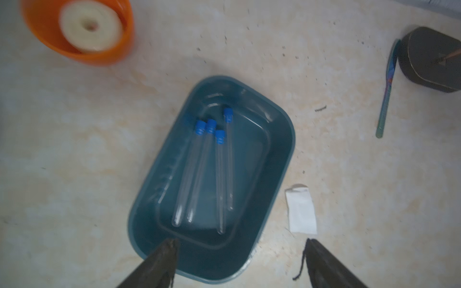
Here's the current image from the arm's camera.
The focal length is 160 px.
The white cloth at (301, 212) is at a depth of 11.9in.
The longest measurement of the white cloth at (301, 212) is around 3.2in.
